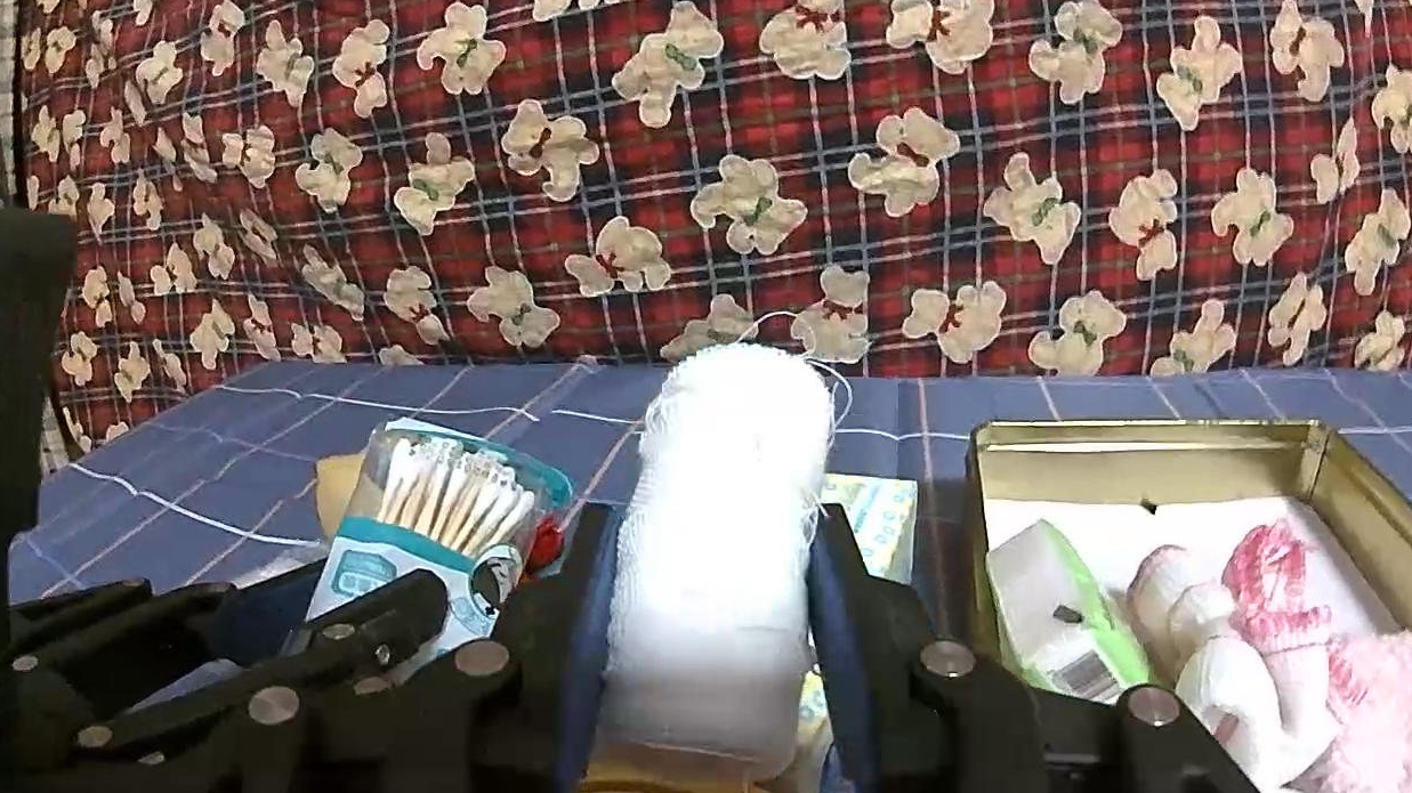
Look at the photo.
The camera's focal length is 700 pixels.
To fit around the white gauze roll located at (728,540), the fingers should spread 0.031 m.
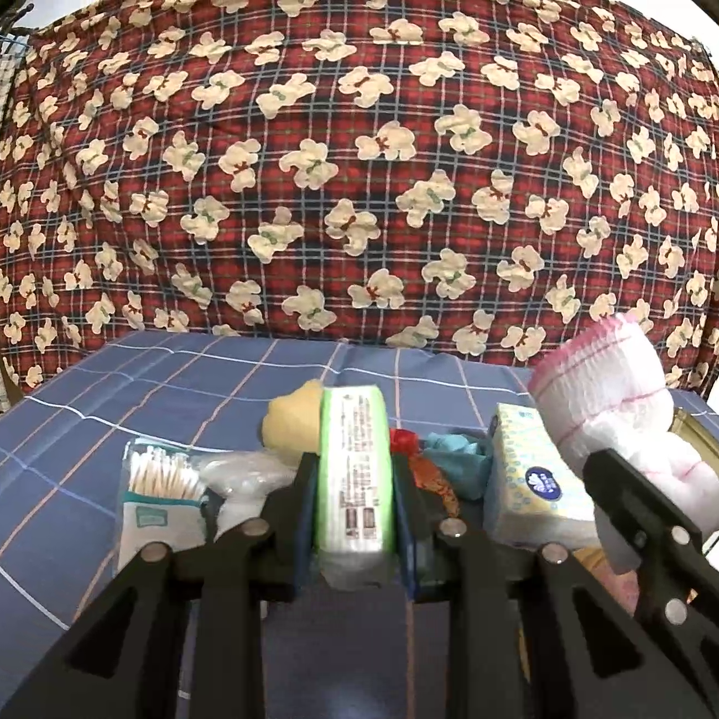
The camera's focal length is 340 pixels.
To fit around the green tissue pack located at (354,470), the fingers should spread 0.023 m.
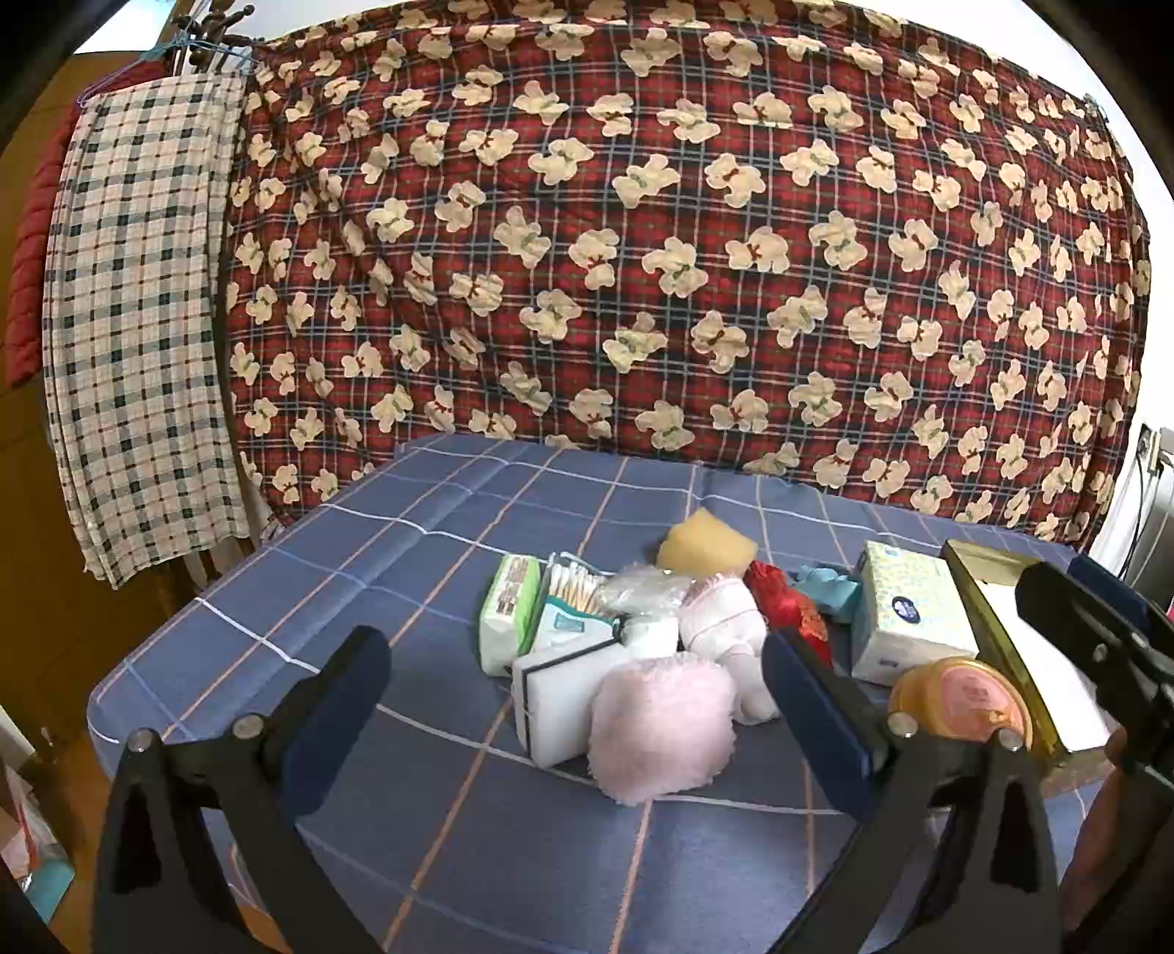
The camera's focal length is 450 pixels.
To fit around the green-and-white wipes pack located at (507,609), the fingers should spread 0.029 m.
